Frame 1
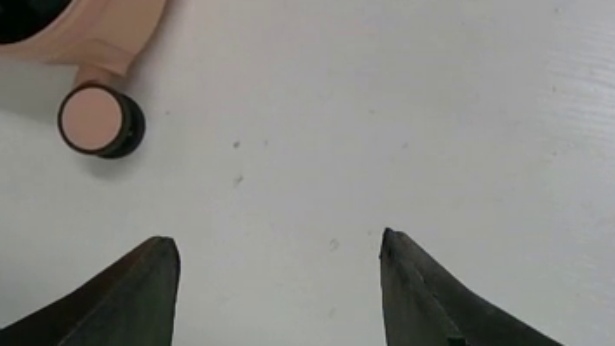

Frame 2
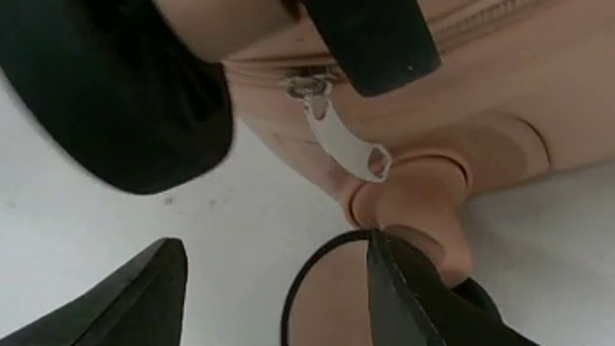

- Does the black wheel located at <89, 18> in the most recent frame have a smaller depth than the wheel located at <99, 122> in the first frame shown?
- yes
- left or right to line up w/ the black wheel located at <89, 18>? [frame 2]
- left
